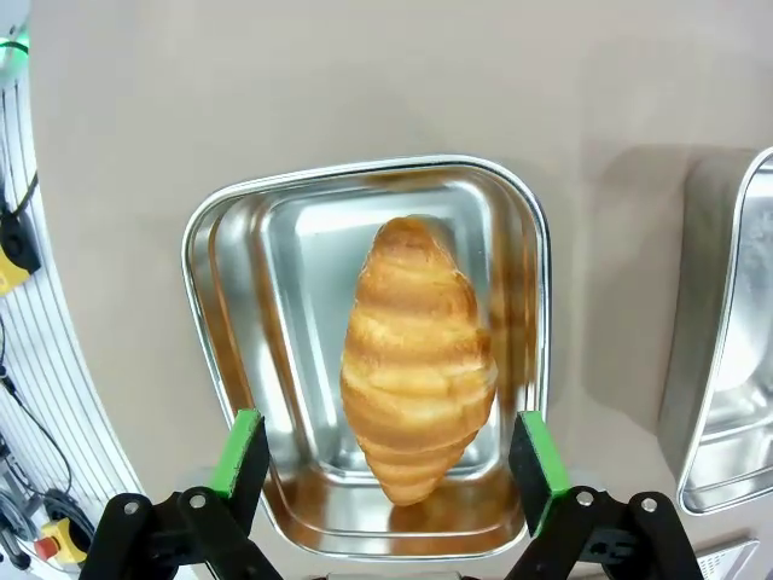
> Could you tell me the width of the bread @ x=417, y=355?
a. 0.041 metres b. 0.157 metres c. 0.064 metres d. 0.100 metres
c
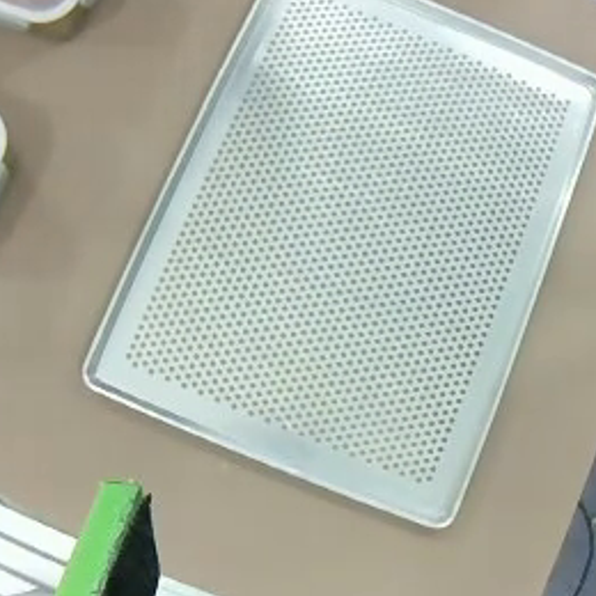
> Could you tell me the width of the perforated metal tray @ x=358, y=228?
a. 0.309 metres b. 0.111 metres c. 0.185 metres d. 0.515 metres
a
